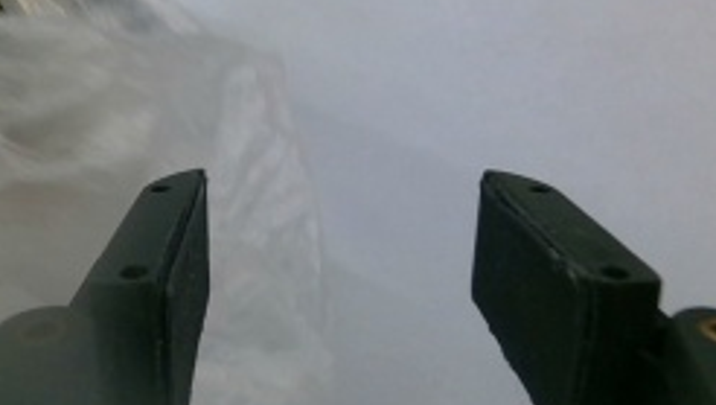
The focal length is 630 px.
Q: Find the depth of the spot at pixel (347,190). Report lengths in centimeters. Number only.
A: 23
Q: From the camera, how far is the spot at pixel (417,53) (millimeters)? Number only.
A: 279
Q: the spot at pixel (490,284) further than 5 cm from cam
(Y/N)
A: Y
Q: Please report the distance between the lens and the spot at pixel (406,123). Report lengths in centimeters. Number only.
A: 25
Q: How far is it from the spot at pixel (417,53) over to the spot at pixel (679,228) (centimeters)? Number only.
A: 12
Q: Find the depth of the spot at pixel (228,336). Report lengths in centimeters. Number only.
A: 19
